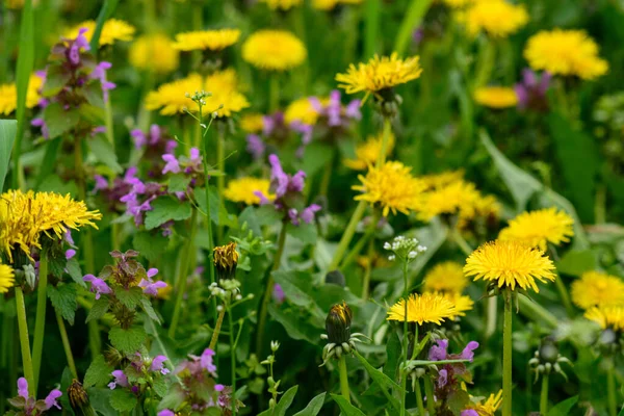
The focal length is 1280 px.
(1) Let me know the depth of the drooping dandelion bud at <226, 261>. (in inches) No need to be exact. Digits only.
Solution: 23
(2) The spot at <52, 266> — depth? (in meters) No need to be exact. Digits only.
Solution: 0.60
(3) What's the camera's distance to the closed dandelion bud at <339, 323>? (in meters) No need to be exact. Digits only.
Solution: 0.59
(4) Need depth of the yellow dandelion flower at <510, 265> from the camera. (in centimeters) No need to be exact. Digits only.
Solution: 58
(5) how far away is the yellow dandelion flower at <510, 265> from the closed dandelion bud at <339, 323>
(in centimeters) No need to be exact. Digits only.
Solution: 8
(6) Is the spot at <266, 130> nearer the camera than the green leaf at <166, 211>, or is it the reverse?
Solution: green leaf at <166, 211>
